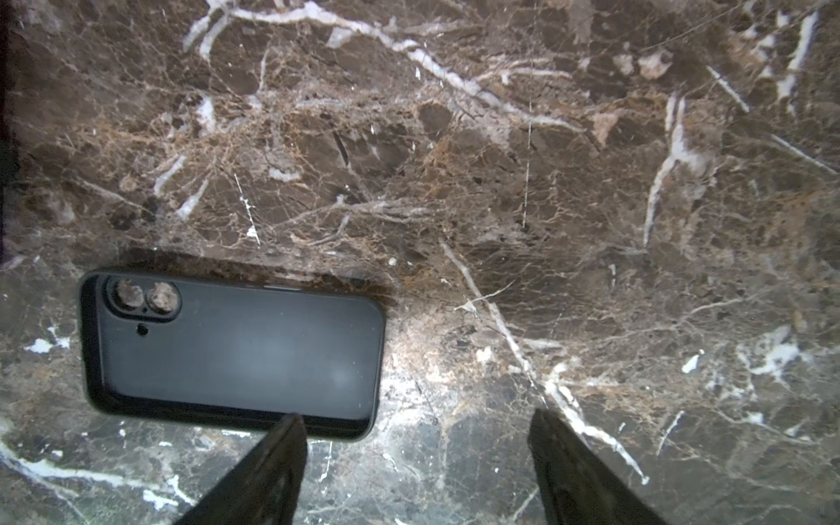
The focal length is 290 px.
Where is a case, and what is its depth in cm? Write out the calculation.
Location: (236, 355)
Endpoints: (80, 338), (381, 372)
Size in the image = sqrt((381 - 80)^2 + (372 - 338)^2) = 303 px
True size ≈ 15.4 cm
Depth = focal length * true size / size in the image = 290 * 15.4 / 303 = 14.7 cm
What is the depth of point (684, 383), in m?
0.160
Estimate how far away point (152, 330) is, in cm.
15.5
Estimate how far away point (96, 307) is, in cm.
15.1
